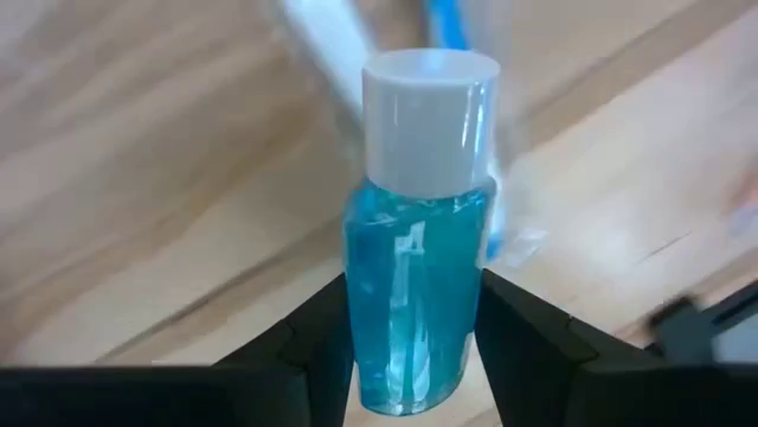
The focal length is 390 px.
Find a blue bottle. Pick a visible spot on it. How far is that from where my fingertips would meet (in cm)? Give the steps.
Where the fingertips would meet: pixel (417, 284), depth ≈ 11.0 cm
Blue bottle: pixel (415, 220), depth ≈ 7.5 cm
Forward = object depth - fingertip depth = 7.5 - 11.0 = -3.5 cm
Right of the fingertips ≈ -0.4 cm
Down from the fingertips ≈ -1.9 cm
Total distance = √(forward² + right² + down²) = √((-3.5)² + (-0.4)² + (-1.9)²) = 4.0 cm
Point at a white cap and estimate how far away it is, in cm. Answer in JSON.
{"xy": [430, 87], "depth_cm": 6.9}
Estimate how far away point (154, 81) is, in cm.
9.7
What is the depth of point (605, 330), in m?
0.173
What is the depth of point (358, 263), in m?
0.081
